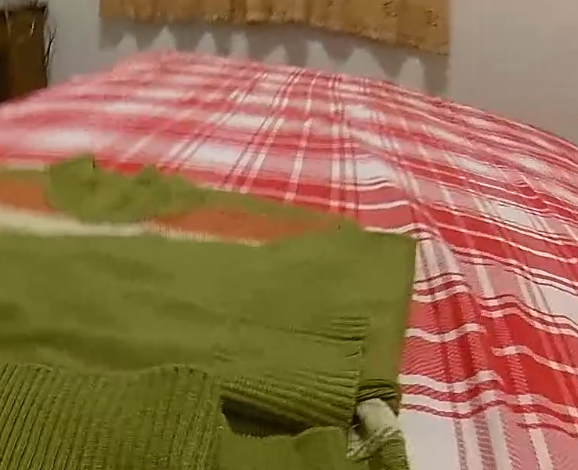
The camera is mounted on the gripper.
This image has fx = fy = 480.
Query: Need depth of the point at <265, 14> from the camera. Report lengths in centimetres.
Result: approx. 195.7 centimeters
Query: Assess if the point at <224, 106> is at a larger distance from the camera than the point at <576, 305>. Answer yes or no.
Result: yes
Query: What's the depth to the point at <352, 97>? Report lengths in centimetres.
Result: approx. 92.0 centimeters
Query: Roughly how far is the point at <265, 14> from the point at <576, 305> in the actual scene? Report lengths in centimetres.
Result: approx. 192.6 centimeters
